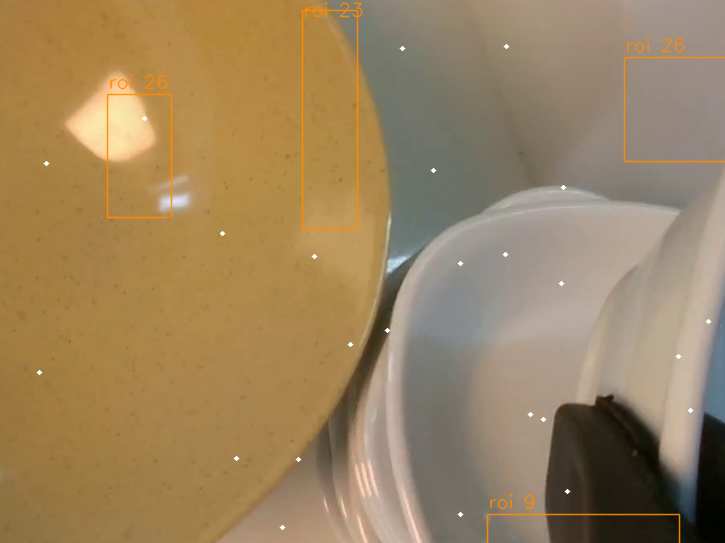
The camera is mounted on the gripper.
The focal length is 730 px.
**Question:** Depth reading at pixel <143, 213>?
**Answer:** The range from the camera to pixel <143, 213> is 0.249 m.

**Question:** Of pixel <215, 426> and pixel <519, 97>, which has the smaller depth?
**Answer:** Of pixel <215, 426> and pixel <519, 97>, the shallower in depth is pixel <215, 426>.

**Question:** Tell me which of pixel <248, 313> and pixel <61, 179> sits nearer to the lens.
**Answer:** Of pixel <248, 313> and pixel <61, 179>, the one in front from the camera's view is pixel <248, 313>.

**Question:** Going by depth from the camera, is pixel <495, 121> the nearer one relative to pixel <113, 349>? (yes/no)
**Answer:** no

